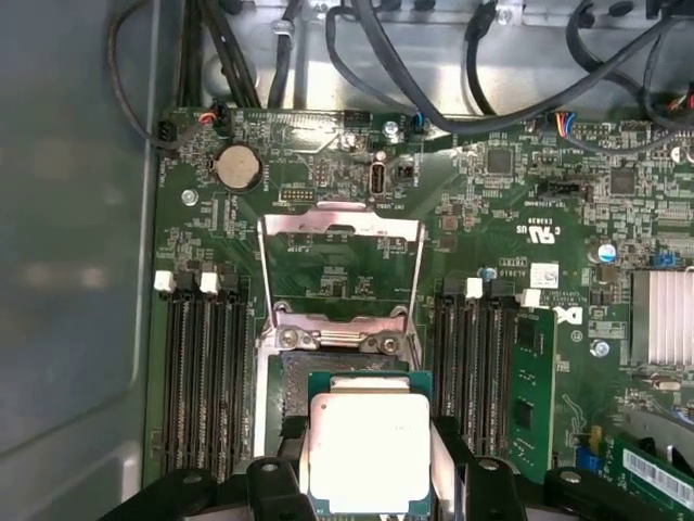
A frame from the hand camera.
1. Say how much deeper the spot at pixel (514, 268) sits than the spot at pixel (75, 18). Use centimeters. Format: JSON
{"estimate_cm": 5.3}
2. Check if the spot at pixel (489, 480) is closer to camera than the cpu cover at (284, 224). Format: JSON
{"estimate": true}
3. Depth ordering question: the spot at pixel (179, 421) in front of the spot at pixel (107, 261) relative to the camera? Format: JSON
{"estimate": false}
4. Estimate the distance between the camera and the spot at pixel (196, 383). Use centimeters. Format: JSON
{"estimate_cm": 20.0}
